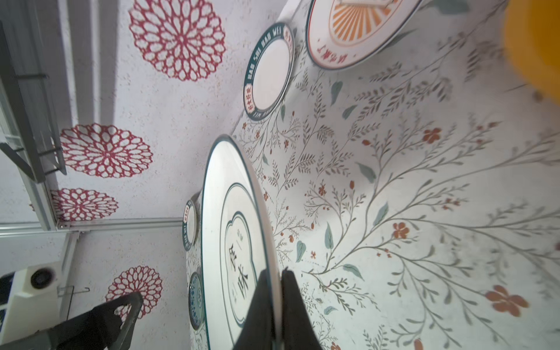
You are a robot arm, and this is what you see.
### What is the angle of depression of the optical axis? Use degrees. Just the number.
38

